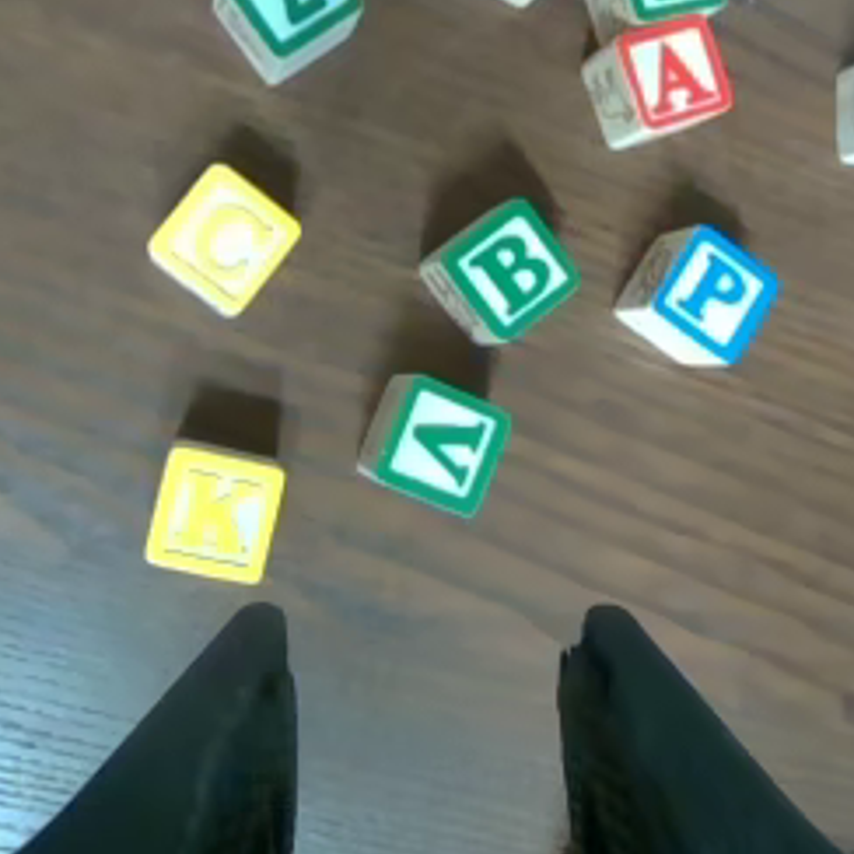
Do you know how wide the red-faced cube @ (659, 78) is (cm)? 4.0 cm.
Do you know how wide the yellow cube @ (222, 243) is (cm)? 2.9 cm.
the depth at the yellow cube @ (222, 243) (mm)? 297 mm.
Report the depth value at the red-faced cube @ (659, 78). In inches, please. 12.8 in.
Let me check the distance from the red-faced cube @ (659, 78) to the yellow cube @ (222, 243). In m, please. 0.132 m.
